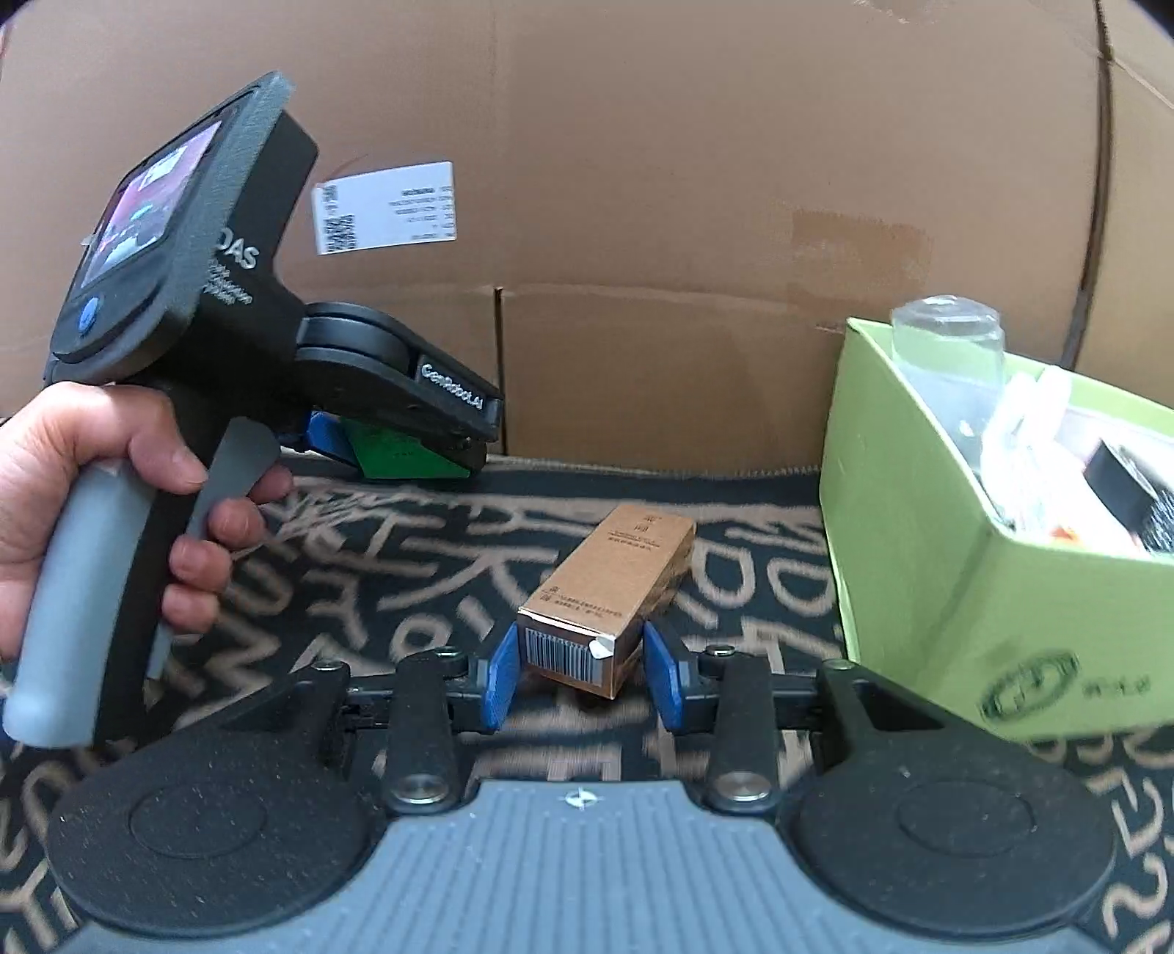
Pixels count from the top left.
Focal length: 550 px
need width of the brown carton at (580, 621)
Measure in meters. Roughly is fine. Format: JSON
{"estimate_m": 0.03}
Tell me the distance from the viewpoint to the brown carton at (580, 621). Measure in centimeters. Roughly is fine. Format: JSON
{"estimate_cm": 13}
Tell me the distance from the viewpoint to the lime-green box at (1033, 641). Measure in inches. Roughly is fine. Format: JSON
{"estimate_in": 4}
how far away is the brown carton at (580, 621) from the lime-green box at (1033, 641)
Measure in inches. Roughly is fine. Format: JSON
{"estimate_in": 5}
